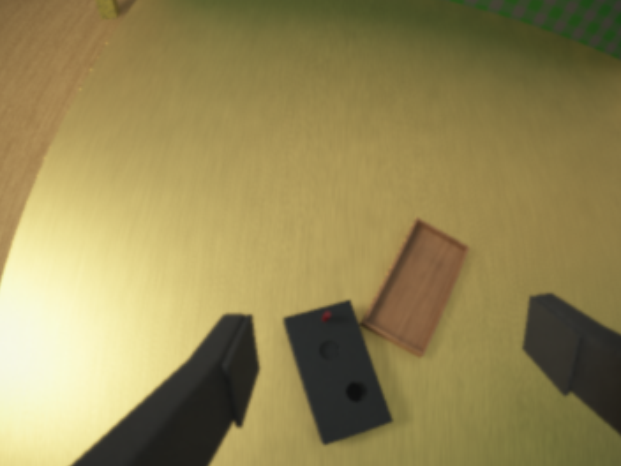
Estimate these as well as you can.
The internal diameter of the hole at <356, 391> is 16 millimetres.
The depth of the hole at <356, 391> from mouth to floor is 18 millimetres.
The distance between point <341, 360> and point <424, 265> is 120 millimetres.
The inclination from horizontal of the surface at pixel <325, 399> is 0 degrees.
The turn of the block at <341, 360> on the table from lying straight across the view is 74 degrees.
